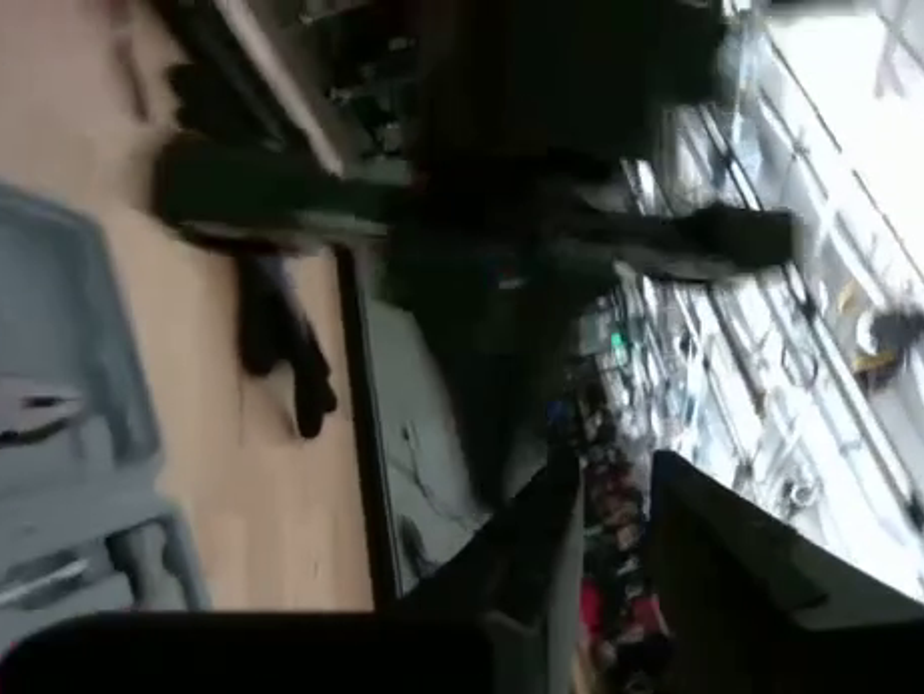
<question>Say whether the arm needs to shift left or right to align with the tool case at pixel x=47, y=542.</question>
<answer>left</answer>
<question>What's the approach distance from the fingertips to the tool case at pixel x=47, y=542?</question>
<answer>0.085 metres</answer>
